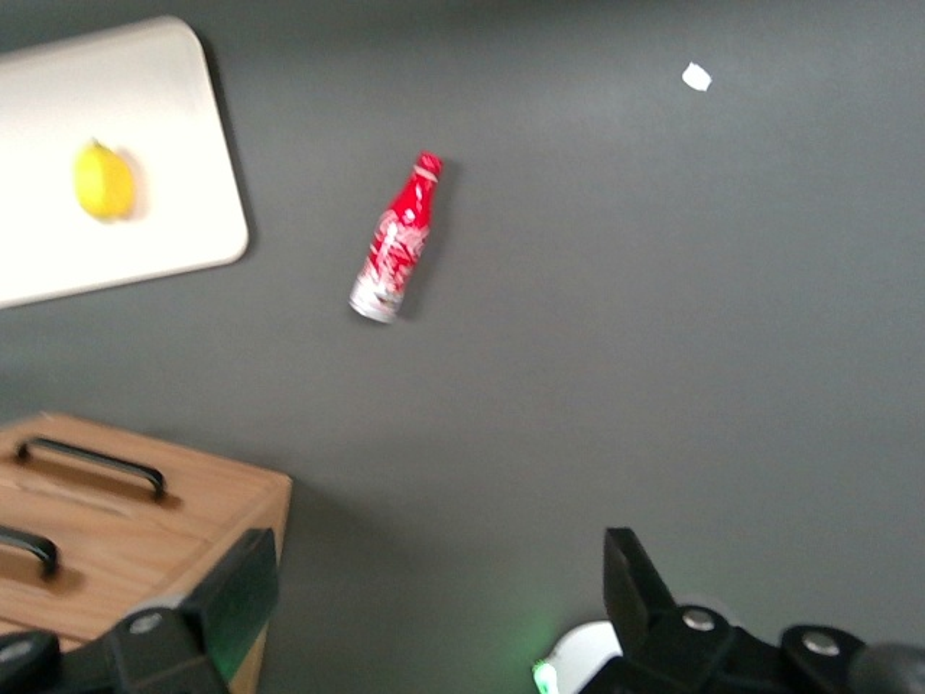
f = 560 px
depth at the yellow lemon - 0.619 metres
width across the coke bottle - 0.053 metres
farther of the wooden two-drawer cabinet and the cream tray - The cream tray
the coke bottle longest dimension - 0.193 metres
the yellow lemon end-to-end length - 0.088 metres
